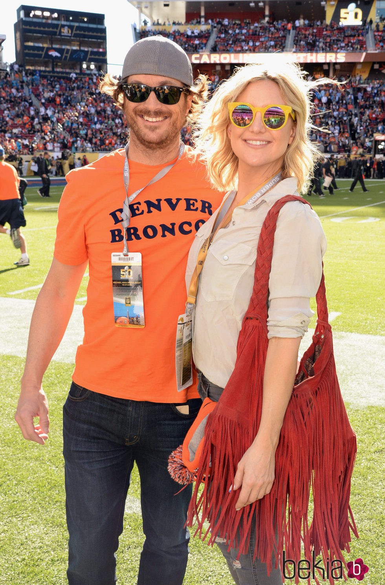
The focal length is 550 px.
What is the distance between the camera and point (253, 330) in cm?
144

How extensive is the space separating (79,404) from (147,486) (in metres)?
0.36

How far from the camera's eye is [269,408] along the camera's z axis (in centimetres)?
142

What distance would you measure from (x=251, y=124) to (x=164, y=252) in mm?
508

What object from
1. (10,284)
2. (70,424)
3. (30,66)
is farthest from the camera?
(30,66)

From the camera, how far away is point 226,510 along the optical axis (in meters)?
1.50

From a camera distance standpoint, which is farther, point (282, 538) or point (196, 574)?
point (196, 574)

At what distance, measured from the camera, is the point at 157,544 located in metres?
1.83

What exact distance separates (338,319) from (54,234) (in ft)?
23.8

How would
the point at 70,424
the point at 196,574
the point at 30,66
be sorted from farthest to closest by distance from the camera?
the point at 30,66 → the point at 196,574 → the point at 70,424

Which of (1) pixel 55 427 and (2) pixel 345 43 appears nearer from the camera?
(1) pixel 55 427

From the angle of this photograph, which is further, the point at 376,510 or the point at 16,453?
the point at 16,453

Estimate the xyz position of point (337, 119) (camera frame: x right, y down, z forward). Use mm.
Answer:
(10632, -12739, 40469)

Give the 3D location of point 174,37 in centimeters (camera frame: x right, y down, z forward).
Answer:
(-164, -2347, 5069)

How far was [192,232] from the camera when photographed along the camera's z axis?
187cm

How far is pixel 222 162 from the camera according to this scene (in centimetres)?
189

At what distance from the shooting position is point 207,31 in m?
51.4

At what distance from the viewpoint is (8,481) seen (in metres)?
3.02

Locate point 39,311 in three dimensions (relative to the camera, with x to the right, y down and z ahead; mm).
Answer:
(-549, 67, 1978)

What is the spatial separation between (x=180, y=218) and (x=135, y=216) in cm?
15

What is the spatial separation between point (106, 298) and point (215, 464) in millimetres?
700

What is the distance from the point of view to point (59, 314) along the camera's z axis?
2.01m

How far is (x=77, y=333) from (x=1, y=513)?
9.33ft
